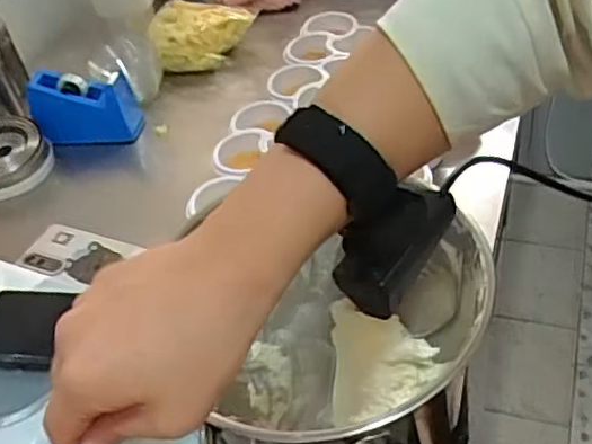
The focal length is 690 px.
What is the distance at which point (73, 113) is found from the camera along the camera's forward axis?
3.070ft

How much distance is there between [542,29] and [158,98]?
785mm

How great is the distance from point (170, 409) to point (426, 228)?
0.474ft

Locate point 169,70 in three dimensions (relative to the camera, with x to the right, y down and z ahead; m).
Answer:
(-0.184, -0.222, 1.029)

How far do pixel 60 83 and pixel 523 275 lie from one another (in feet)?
3.621

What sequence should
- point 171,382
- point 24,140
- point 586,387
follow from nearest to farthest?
point 171,382
point 24,140
point 586,387

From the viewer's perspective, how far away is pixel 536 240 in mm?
1626

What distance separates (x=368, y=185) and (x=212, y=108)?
2.331 feet

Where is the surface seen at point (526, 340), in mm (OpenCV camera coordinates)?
(498, 257, 1478)

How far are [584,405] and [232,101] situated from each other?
950 mm

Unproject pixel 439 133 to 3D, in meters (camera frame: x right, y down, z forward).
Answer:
(0.067, -0.042, 0.324)

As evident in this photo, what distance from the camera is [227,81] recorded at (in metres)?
1.016

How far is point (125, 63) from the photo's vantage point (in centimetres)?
99.4

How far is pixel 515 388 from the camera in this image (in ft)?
4.577

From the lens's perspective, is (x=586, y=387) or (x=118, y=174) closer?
(x=118, y=174)

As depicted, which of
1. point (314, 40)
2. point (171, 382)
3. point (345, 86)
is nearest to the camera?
point (171, 382)

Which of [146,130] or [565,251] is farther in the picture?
[565,251]

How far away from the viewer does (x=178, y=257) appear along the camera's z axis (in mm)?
302

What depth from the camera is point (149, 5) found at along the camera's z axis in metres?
1.094

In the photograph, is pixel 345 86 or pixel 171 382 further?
pixel 345 86

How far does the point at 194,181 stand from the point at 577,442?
36.01 inches

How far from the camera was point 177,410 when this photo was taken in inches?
11.53

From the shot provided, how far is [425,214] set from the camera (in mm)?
331
